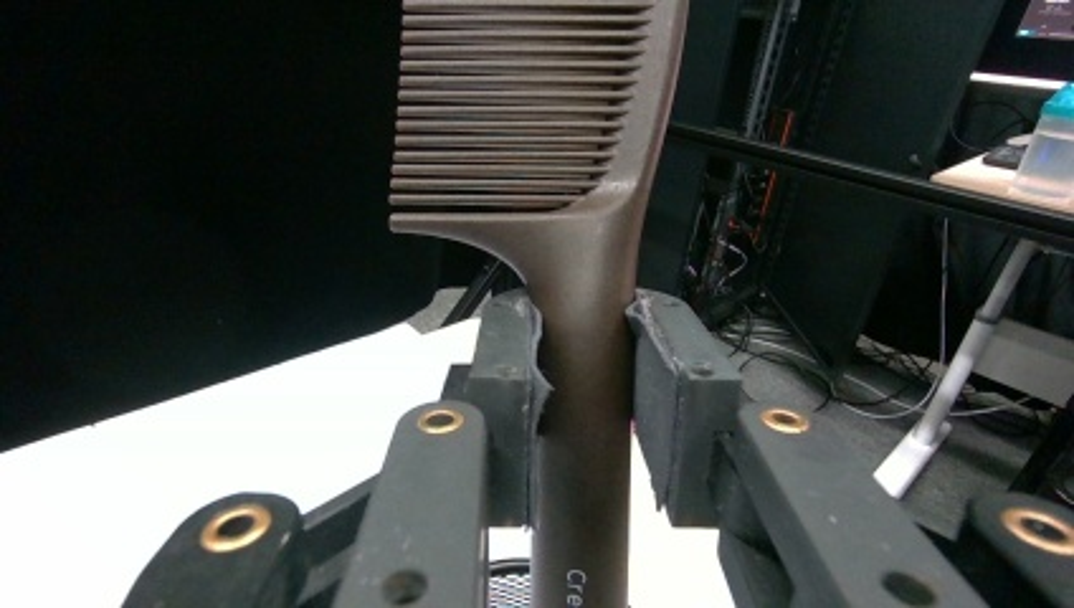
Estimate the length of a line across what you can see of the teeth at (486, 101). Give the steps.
Actual size ≈ 3.9 cm
Opposite edges: (402, 98), (627, 106)
Apparent size = √((627 - 402)² + (106 - 98)²) = 225 px
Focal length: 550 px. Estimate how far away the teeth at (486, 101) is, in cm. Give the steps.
Depth = focal length · actual size / apparent size = 550 · 3.9 / 225 = 9.5 cm
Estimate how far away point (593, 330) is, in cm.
9.6
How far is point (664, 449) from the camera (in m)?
0.081
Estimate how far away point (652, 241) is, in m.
1.590
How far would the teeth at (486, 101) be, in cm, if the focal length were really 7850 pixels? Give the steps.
Depth = focal length · actual size / apparent size = 7850 · 3.9 / 225 = 136.1 cm
